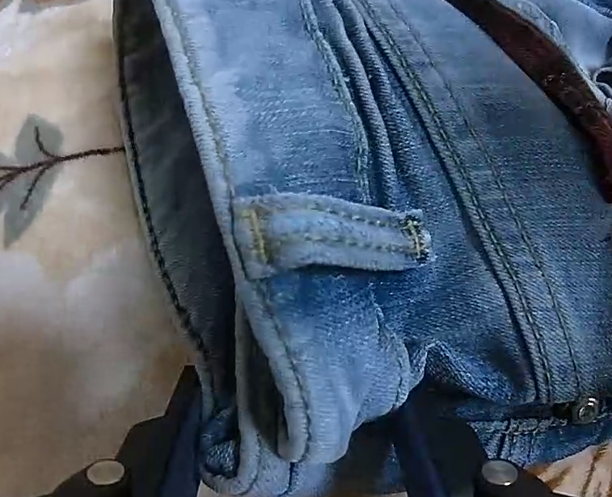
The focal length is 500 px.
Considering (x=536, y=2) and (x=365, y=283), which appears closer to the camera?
(x=365, y=283)

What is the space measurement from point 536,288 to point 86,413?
0.12 meters

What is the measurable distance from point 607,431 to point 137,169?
0.561 ft

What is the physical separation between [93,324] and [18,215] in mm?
49

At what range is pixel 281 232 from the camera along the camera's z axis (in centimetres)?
7.9

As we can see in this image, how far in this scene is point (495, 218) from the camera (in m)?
0.10

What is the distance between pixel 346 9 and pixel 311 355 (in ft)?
0.30

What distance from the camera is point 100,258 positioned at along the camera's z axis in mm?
142

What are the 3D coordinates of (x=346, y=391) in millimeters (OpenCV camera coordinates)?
(7, 24, 82)

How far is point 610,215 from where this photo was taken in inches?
4.34

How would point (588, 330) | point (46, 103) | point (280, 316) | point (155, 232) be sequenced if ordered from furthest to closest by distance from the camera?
point (46, 103) > point (155, 232) > point (588, 330) > point (280, 316)

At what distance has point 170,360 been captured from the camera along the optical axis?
0.13 meters

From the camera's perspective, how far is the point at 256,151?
0.290 ft

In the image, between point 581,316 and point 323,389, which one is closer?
point 323,389

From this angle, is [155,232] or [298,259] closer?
[298,259]

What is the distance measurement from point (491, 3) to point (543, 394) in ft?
0.37

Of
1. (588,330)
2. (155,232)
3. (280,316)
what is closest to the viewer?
(280,316)

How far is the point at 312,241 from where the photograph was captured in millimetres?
81

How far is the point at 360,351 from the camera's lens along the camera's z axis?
8.7 centimetres

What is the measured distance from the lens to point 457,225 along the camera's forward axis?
10.2 cm

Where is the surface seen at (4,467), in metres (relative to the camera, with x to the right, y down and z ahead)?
(-0.084, 0.061, 0.110)

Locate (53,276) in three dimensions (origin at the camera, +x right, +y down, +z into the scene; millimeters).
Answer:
(-76, 8, 136)

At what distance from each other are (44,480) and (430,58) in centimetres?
15.1
